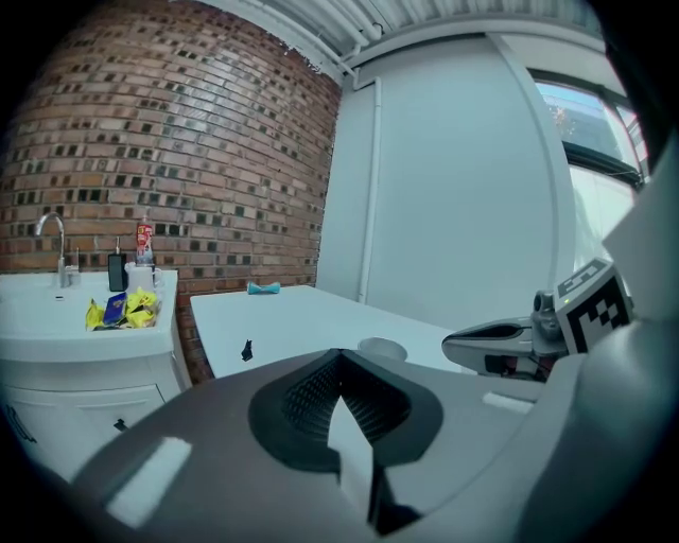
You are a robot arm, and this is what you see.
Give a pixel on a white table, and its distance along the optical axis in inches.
281,317, 18 inches

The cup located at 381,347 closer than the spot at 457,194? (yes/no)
yes

